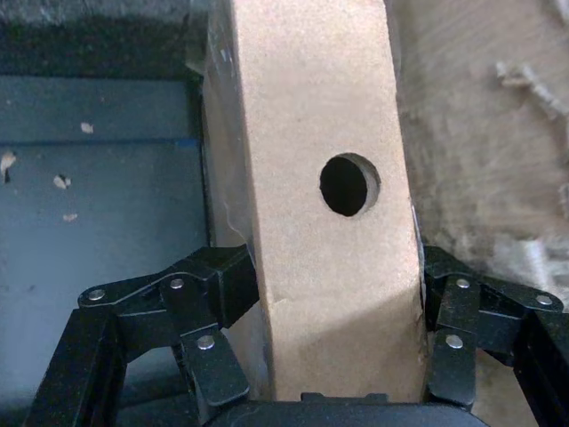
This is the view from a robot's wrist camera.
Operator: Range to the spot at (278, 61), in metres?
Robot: 0.114 metres
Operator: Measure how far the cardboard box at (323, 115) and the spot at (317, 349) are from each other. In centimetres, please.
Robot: 6.9 centimetres
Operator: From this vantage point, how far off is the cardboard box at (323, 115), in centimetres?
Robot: 11.6 centimetres
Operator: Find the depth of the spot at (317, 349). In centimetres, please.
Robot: 11.2 centimetres
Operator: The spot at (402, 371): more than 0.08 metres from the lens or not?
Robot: yes
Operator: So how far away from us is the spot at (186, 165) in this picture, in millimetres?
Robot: 306 millimetres
